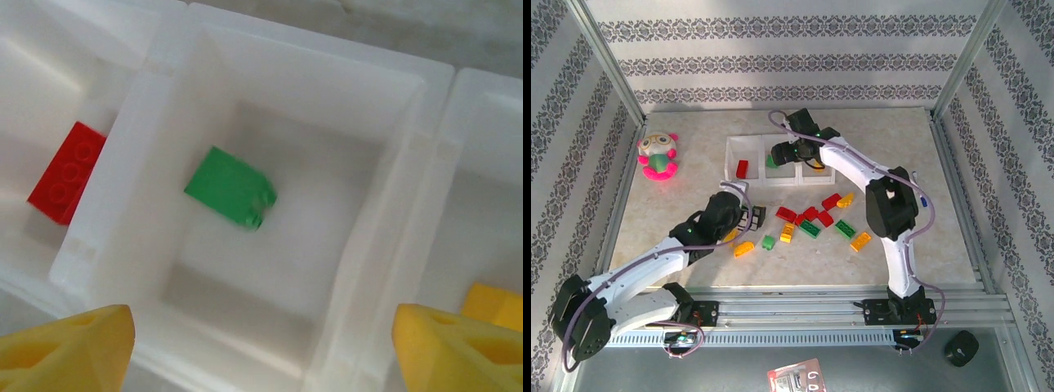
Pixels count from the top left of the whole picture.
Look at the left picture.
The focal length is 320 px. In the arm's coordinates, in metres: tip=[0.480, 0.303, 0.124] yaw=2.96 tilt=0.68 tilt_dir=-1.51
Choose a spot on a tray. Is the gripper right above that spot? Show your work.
Tray: pixel (408, 163)
Going straight down, the gripper lands at: (295, 292)
Gap right in the picture ≈ 0.051 m
Gap up in the picture ≈ 0.053 m
Picture right, in the arm's axes = (cos(yaw), sin(yaw)) = (cos(2.96), sin(2.96)) = (-0.984, 0.181)
Picture up, in the arm's axes = (-sin(yaw), cos(yaw)) = (-0.181, -0.984)
Move = gap right × picture right + gap up × picture up = 0.051 × (-0.984, 0.181) + 0.053 × (-0.181, -0.984) = (-0.060, -0.043) m
New position = tip + move = (0.480, 0.303) + (-0.060, -0.043) = (0.420, 0.260) m
Distance to move = √((-0.060)² + (-0.043)²) = 0.074 m
Lined up (within 0.02 m)? 0.074 ≥ 0.02, so no
